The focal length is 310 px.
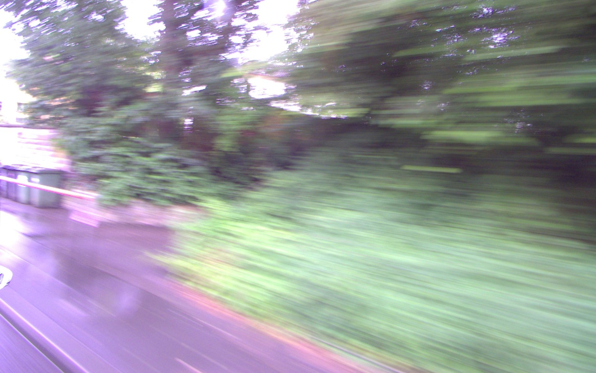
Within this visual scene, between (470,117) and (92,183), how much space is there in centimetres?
917

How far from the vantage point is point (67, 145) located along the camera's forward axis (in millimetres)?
7653

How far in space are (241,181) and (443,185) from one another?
6.03 metres

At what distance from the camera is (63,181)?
8808 mm

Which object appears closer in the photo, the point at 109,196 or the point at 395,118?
the point at 395,118

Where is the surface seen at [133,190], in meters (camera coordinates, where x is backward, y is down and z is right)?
(-7.40, -0.11, -4.01)

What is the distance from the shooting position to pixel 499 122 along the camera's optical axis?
2.75 meters

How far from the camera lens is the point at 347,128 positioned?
22.2 feet

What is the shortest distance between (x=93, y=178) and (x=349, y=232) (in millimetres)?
8422

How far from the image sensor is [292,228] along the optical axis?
509cm

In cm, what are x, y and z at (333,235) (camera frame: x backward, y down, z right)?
(-379, 48, 42)

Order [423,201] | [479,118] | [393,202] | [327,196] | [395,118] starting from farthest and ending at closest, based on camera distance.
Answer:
[327,196], [393,202], [423,201], [395,118], [479,118]

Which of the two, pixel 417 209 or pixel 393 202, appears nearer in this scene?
pixel 417 209

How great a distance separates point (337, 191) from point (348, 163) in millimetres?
778

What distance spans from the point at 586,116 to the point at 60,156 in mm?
11524

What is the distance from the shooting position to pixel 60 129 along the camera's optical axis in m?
7.66

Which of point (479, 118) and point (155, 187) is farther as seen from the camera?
point (155, 187)

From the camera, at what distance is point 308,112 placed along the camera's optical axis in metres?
3.97

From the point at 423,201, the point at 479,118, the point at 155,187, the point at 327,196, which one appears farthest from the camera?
the point at 155,187

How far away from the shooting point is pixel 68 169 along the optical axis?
887 cm

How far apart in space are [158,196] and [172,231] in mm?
940

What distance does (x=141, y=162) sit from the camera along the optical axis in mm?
7256

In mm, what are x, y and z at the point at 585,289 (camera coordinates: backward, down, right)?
(-2514, 745, 2352)
